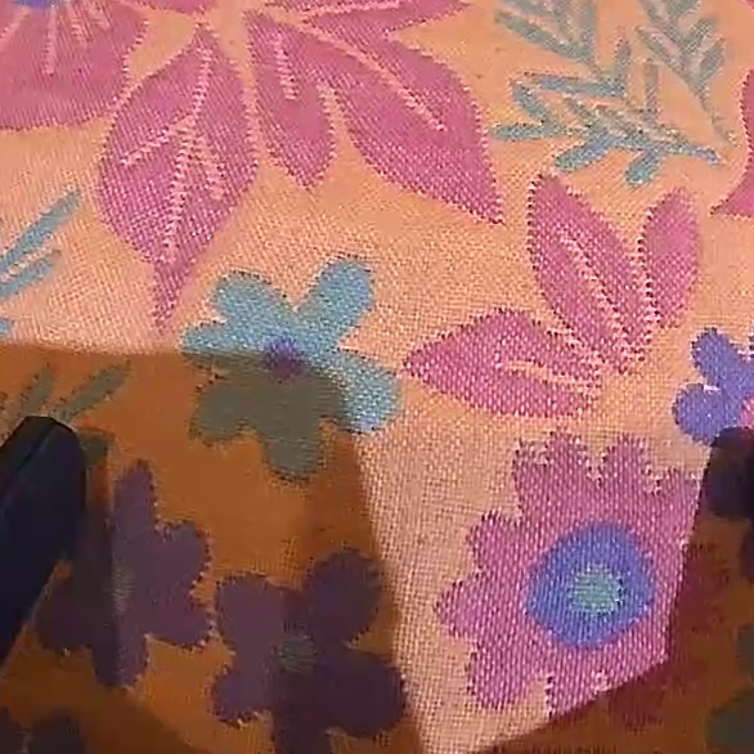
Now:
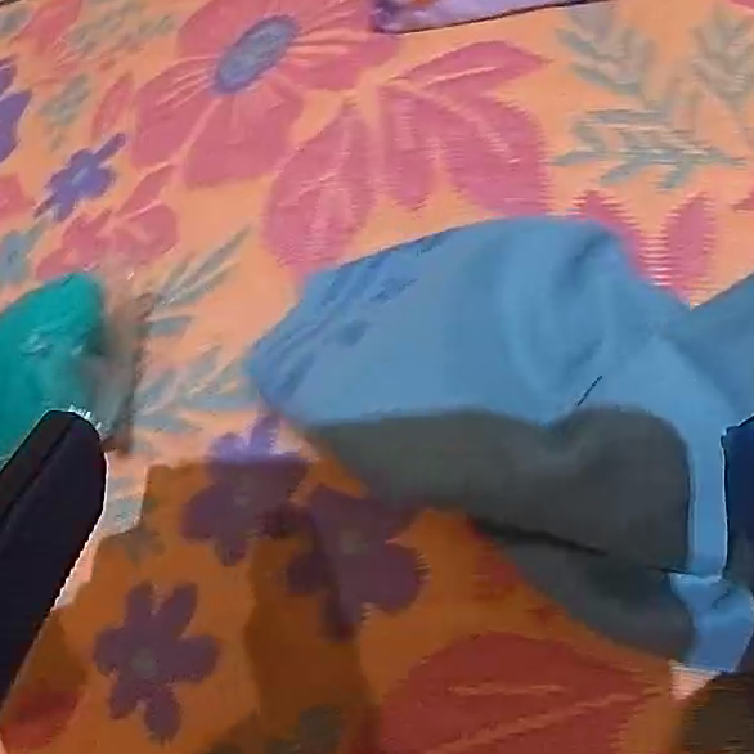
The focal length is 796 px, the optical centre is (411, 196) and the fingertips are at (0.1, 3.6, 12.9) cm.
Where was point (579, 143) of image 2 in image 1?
[521, 113]
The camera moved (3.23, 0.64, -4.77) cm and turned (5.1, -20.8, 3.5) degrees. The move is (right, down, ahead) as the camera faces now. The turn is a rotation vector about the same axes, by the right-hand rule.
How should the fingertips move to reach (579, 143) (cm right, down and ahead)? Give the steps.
Same point in image 1: (521, 113)
Lens distortion: small
With the camera's turn undone = (521, 113) rotated by (-5.1, 20.8, -3.5) degrees = (840, 162)
Parallax in x = 840 - 579 = 261 px
Pixels from centre = 840 - 411 = 429 px
Depth = (focal length * move right - pixels from centre * move ahead) / parallax = (796 * 3.23 - 429 * (-4.77)) / 261 = (2571.08 - (-2046.33)) / 261 = 4617.41 / 261 = 17.7 cm
Right of the camera = (x - centre x) * depth / focal length = (579 - 411) * 17.7 / 796 = 3.7 cm
Down from the camera = (y - centre y) * depth / focal length = (143 - 196) * 17.7 / 796 = -1.2 cm
Offset = (right, down, depth) - fingertips = (3.7, -1.2, 17.7) - (0.1, 3.6, 12.9) = (3.6, -4.8, 4.8) cm
If I closed now, would that point be between the fingertips? no
